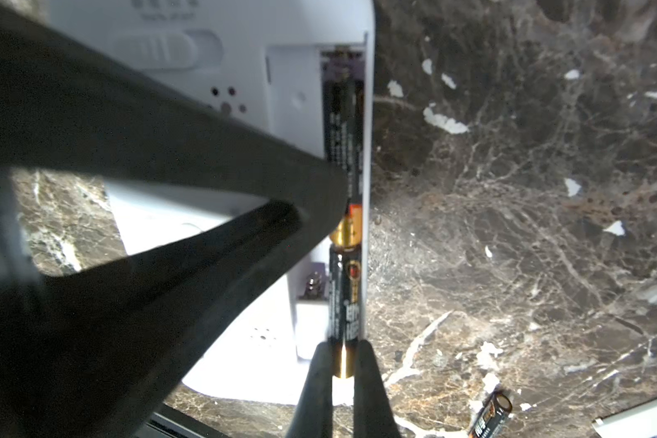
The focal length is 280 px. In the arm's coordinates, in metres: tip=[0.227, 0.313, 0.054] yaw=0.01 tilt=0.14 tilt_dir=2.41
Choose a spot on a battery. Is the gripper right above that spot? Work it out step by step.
Battery: at (346, 297)
Going straight down, the gripper lands at: (349, 270)
Gap right in the image: about 0.002 m
Gap up in the image: about 0.023 m (measured in the arm's xy plane; from this camera angle, the point appears below the landing spot)
Image right, in the arm's axes = (cos(yaw), sin(yaw)) = (cos(0.01), sin(0.01)) = (1.000, 0.010)
Image up, in the arm's axes = (-sin(yaw), cos(yaw)) = (-0.010, 1.000)
Move = gap right * image right + gap up * image up = 0.002 * (1.000, 0.010) + 0.023 * (-0.010, 1.000) = (0.002, 0.023) m
Goal = tip + move = (0.227, 0.313) + (0.002, 0.023) = (0.229, 0.336) m
Distance to move = sqrt(0.002^2 + 0.023^2) = 0.023 m
Lined up (within 0.02 m)? 0.023 >= 0.02, so no
